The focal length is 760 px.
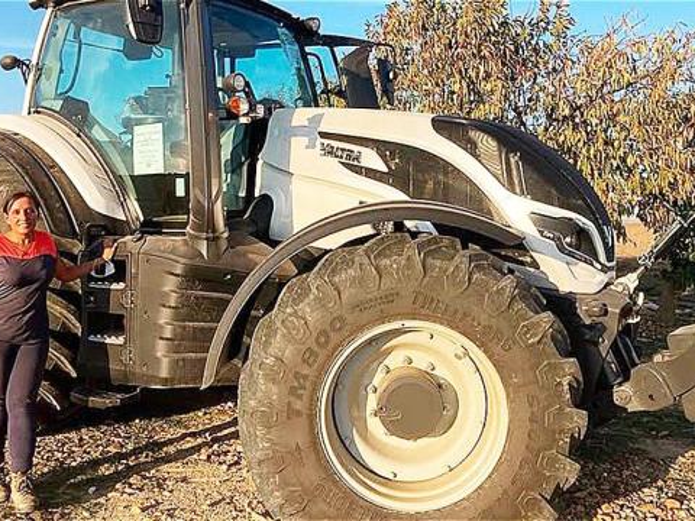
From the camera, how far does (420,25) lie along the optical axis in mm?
9086

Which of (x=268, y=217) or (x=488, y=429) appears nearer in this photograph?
(x=488, y=429)

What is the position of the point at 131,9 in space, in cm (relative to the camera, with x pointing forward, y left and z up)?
(342, 98, 114)

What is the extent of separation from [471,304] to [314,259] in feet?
3.38

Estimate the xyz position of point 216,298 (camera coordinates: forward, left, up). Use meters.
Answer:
(3.97, 0.69, -0.20)

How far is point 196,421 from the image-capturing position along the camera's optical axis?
16.6ft

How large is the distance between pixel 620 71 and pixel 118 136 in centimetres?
573

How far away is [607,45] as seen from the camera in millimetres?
8230

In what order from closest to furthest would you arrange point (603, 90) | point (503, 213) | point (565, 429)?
point (565, 429), point (503, 213), point (603, 90)

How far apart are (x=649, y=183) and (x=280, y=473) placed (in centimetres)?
616

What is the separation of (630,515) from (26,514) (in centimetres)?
284

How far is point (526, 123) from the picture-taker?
885 centimetres

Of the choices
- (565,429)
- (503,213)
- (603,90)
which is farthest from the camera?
(603,90)

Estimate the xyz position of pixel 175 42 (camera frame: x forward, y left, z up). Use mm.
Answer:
(4192, 952, 1209)

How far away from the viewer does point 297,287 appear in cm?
345

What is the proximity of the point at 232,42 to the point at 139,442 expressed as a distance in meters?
2.50

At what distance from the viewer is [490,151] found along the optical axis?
4072 mm

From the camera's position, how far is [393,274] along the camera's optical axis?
333 cm

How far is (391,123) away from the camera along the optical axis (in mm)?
4240

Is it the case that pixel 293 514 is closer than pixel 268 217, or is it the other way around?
pixel 293 514

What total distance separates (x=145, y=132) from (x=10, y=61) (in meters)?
1.47

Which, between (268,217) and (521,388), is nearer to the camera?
(521,388)

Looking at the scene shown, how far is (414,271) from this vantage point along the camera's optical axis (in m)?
3.32
